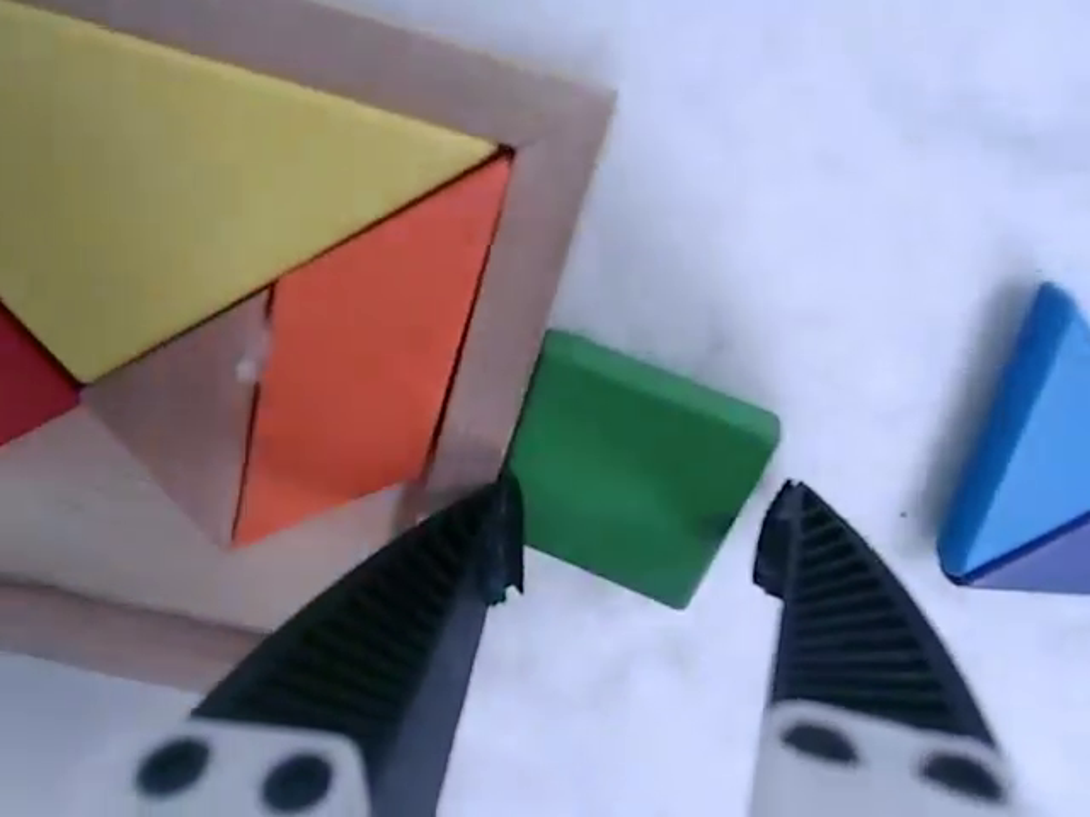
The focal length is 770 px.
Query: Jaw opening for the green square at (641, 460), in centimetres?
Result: 3.9 cm
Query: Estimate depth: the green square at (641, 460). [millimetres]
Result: 125 mm
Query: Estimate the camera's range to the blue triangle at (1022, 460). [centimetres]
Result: 12.1 cm
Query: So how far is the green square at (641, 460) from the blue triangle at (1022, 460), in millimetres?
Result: 59 mm
